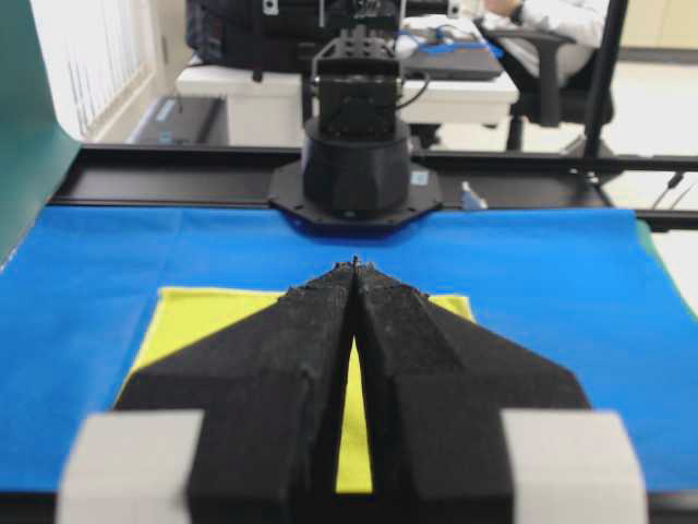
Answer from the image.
estimated 3D distance, the spot at pixel 485,75 to the spot at pixel 450,290:
83.7cm
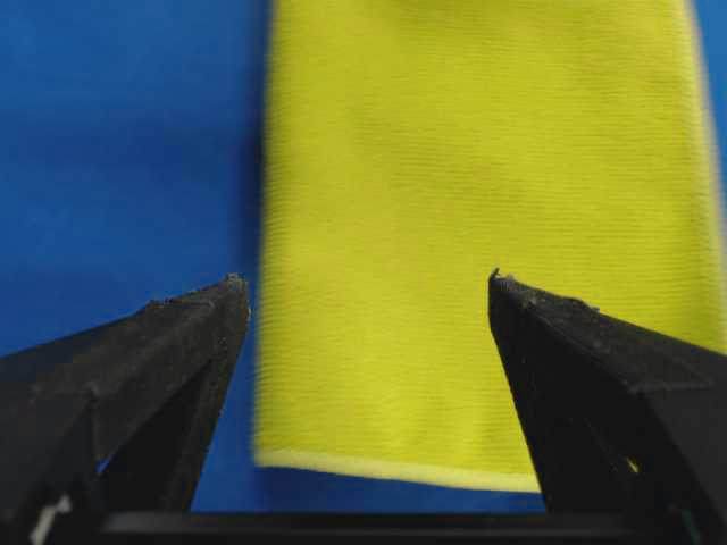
estimated 3D distance, the spot at pixel 251,468 to the spot at pixel 225,249:
7.1cm
